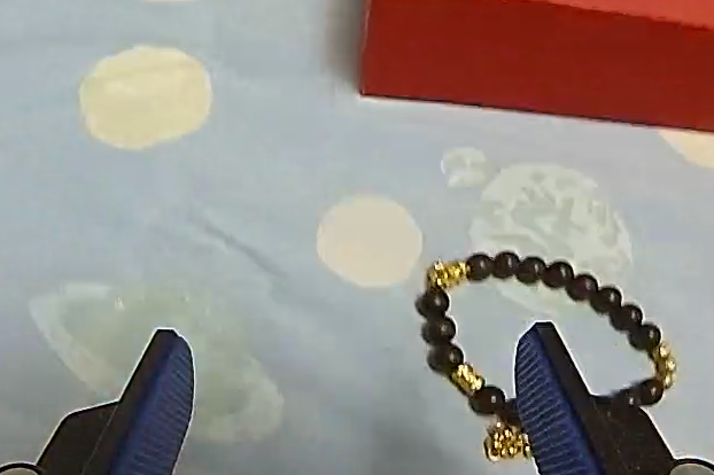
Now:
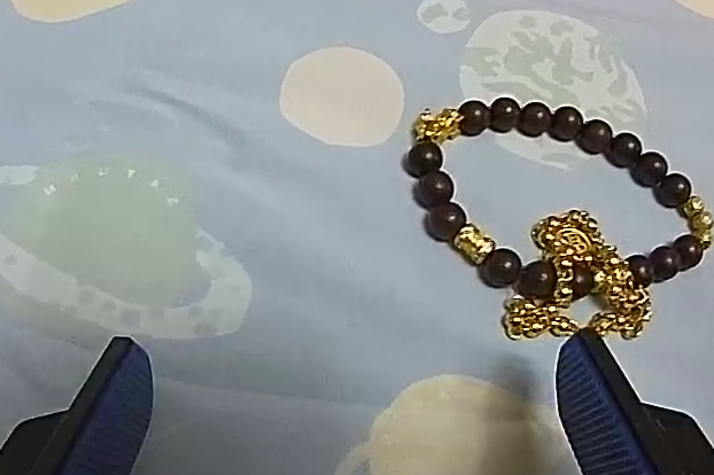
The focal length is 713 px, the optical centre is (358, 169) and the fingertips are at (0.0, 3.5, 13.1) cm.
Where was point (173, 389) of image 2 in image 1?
out of view
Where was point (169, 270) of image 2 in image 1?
[217, 384]
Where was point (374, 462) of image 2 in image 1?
out of view
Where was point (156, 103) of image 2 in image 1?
[209, 235]
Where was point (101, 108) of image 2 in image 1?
[161, 234]
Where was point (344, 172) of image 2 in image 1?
[365, 309]
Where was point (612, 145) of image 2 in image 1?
[596, 295]
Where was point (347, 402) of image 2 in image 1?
out of view
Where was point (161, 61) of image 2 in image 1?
[214, 196]
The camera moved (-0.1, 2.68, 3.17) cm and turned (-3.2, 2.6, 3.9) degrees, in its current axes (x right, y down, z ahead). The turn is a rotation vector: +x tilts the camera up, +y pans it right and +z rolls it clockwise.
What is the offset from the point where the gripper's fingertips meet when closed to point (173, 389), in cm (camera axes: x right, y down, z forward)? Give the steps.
In image 1: out of view, so can't triangulate
Estimated depth ≈ 12.9 cm
Right of the camera ≈ -3.5 cm
Down from the camera ≈ 4.2 cm
From the fingertips = (right, down, depth) − fingertips = (-3.5, 4.2, 12.9) − (0.0, 3.5, 13.1) = (-3.5, 0.7, -0.2) cm
If I closed now, would that point be between the fingertips? maybe
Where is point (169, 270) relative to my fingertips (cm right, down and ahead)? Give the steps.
In image 1: (217, 384)
Lens distortion: too large to triangulate
Estimated depth ≈ 14.3 cm
Right of the camera = (x − centre x) × depth / focal length = (169 − 358) × 14.3 / 713 = -3.8 cm
Down from the camera = (y − centre y) × depth / focal length = (270 − 169) × 14.3 / 713 = 2.0 cm
From the fingertips = (right, down, depth) − fingertips = (-3.8, 2.0, 14.3) − (0.0, 3.5, 13.1) = (-3.8, -1.5, 1.2) cm
If I closed now, would that point be between the fingertips? no
